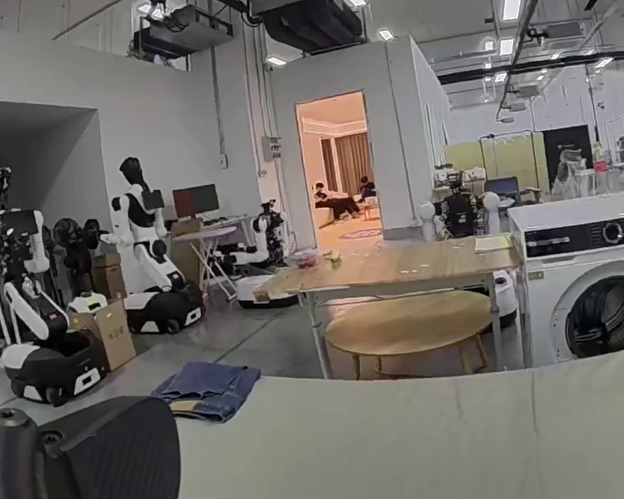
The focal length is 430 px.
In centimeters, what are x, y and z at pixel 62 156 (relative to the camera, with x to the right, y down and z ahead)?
(-321.2, -104.0, 482.2)

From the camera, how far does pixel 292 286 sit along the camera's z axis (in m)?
1.584

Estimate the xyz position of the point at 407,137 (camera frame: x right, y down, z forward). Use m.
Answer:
(1.373, -1.640, 5.957)

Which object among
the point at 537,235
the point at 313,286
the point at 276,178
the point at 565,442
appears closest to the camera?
the point at 565,442

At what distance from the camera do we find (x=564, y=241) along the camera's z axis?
1.152 m

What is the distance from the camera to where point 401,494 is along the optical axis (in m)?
0.627

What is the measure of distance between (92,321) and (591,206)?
305.2 centimetres

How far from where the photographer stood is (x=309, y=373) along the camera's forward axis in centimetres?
246.9

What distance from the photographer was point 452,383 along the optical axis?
970mm

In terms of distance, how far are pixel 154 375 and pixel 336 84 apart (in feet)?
16.417

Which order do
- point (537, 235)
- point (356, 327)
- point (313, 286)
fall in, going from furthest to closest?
point (356, 327)
point (313, 286)
point (537, 235)

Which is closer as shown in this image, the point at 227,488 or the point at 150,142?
the point at 227,488

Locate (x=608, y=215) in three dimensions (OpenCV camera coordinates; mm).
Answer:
(939, -89, 1128)

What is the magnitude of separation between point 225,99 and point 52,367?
477.5cm

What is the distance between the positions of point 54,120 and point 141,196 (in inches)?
84.04

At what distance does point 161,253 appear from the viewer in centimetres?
378.1

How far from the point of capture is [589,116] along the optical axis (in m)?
6.635

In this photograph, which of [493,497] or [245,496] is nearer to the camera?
[493,497]

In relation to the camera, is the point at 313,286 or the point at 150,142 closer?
the point at 313,286

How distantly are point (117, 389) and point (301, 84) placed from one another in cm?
527.5

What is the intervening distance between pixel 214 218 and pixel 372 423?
535.0 cm

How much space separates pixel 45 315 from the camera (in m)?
2.514

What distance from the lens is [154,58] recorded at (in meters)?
5.735
